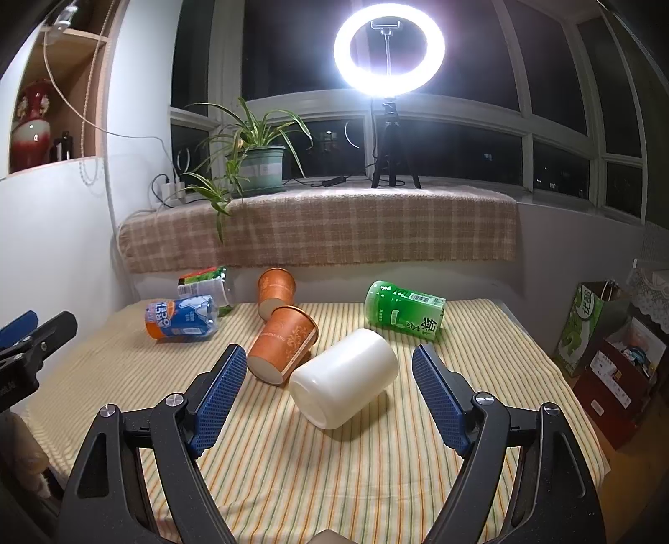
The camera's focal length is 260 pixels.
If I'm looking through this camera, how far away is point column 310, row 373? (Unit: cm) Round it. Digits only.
22
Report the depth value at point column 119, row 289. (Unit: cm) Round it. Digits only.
52
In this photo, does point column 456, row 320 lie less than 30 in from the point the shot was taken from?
yes
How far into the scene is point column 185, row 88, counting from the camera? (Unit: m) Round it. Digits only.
0.77
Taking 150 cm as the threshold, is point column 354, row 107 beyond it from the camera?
no
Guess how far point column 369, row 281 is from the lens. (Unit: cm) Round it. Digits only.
49
